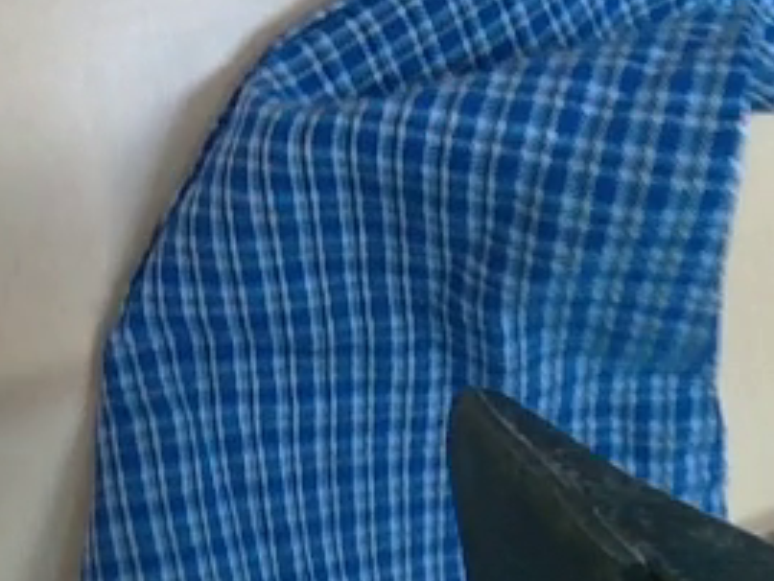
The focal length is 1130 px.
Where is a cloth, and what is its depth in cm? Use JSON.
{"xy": [467, 182], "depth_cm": 17.5}
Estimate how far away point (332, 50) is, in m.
0.195
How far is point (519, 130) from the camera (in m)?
0.169
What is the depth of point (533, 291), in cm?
18.0
